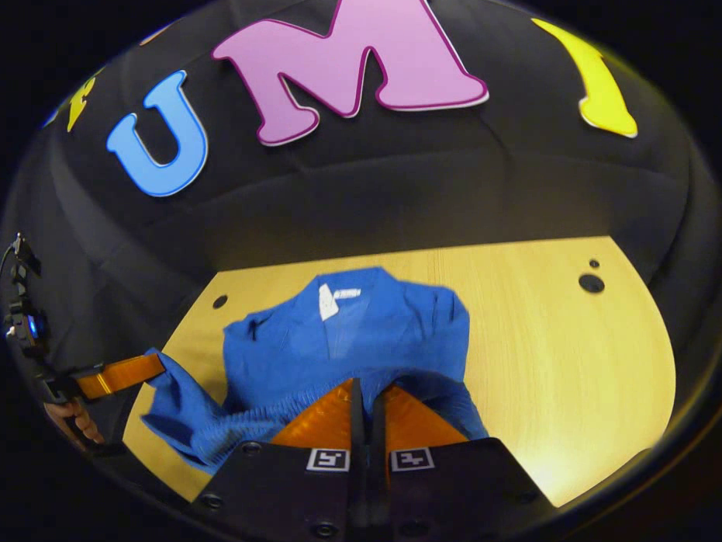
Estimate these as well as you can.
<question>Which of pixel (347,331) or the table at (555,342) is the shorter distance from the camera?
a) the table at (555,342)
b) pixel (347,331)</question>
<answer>a</answer>
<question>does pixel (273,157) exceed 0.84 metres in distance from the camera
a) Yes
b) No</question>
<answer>b</answer>
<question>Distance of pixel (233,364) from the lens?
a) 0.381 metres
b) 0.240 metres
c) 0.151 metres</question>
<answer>a</answer>
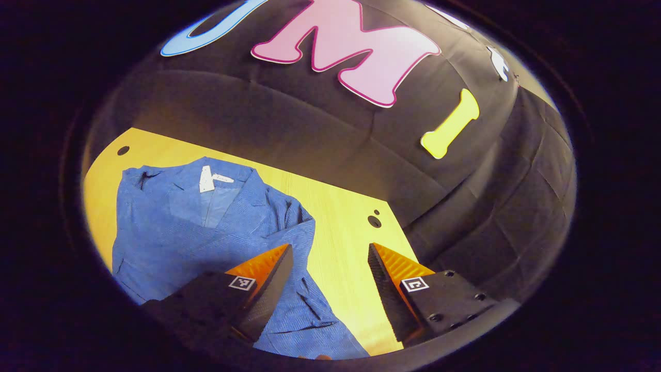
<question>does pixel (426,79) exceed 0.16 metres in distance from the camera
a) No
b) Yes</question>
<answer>b</answer>
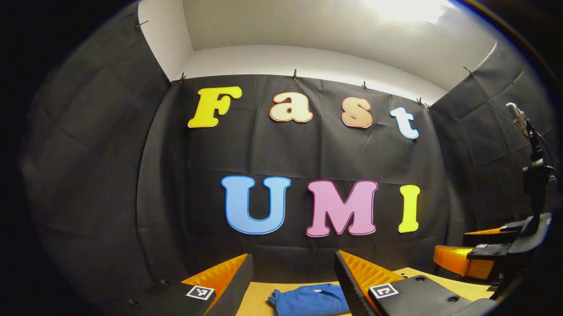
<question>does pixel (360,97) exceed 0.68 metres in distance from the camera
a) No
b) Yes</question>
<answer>b</answer>
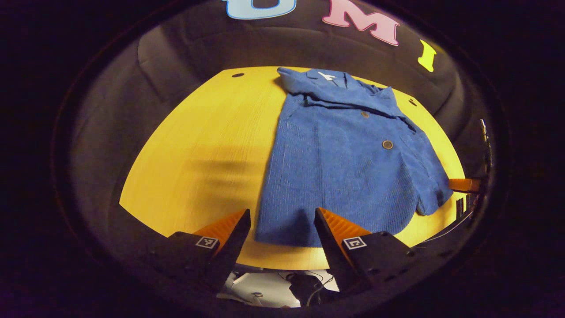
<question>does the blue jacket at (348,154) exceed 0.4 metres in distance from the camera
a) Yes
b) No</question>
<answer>b</answer>
